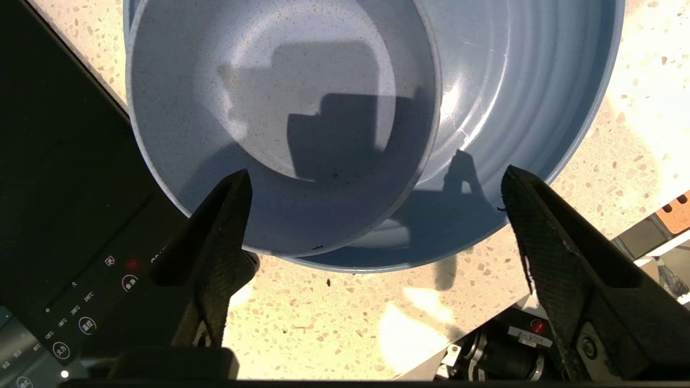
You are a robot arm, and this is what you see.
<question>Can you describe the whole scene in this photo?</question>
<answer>A gripper's two dark fingers reach toward a pair of stacked bluish dishes on a pale speckled counter, with shadows falling across them. A glossy black panel with printed control symbols is on the left, and some partly visible items are at the lower right.</answer>
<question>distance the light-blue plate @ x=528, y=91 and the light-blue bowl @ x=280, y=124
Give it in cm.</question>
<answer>Around 11.3 centimeters.</answer>
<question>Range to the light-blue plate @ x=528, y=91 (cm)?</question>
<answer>Around 14.7 centimeters.</answer>
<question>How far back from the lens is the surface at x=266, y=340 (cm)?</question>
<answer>Around 20.9 centimeters.</answer>
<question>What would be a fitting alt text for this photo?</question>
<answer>Two stacked bluish dishes on a speckled counter, seen between the dark fingers of a gripper.</answer>
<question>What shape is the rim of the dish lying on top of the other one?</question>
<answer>Its rim is round.</answer>
